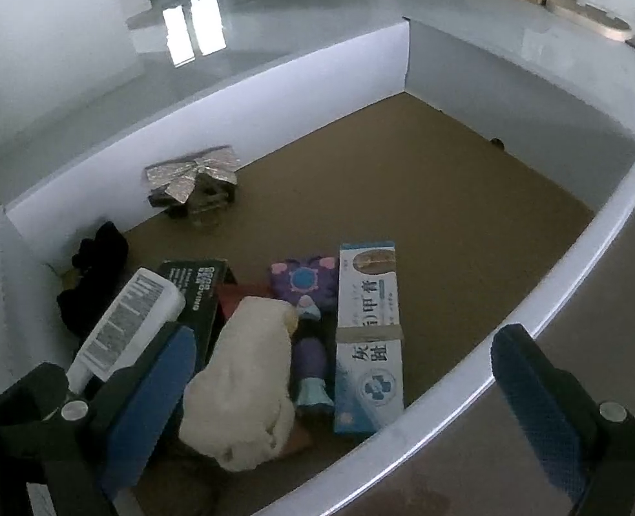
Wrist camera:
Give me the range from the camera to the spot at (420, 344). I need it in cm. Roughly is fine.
26
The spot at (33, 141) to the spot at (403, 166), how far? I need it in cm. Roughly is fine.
210
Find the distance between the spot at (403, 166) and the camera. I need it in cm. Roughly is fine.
37
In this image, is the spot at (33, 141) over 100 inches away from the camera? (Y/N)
N
